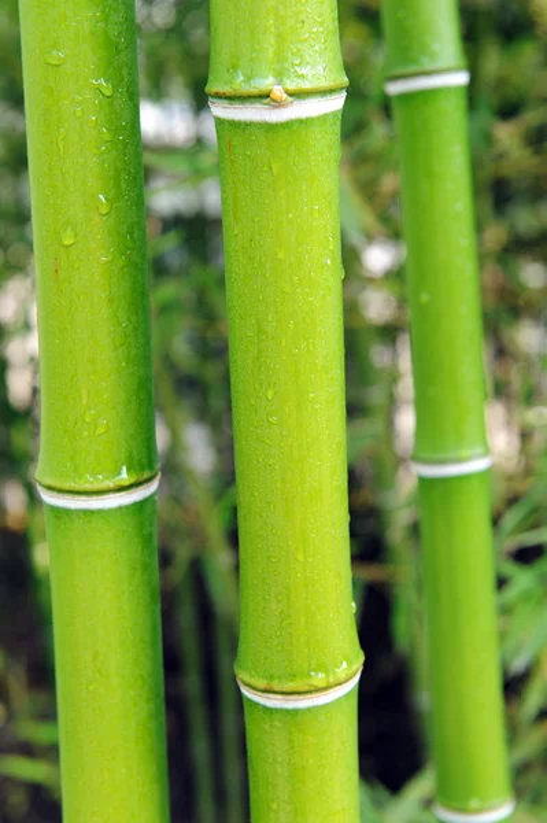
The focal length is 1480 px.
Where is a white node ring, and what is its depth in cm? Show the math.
Position in the image: (277, 109)
Edge pixels: (213, 113), (343, 104)
Apparent span = √((343 − 213)² + (113 − 104)²) = 130 px
Actual span ≈ 4.1 cm
Distance from the camera = focal length × actual span ÷ apparent span = 1480 × 4.1 ÷ 130 = 46.7 cm
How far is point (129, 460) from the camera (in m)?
0.517
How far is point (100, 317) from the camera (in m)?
0.497
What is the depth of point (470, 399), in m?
0.643
